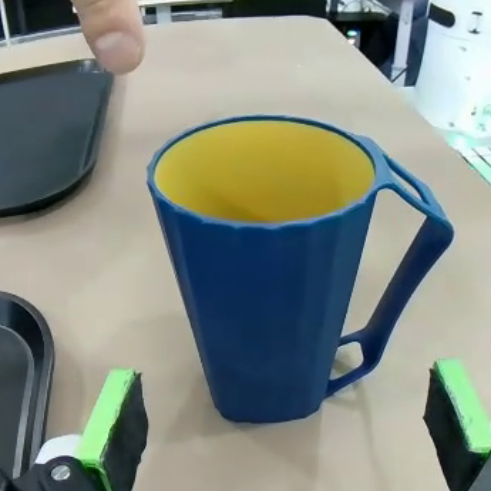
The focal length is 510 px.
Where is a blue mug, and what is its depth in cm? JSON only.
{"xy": [265, 198], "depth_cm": 21.9}
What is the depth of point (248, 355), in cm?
18.5
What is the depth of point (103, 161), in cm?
41.0
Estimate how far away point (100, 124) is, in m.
0.444
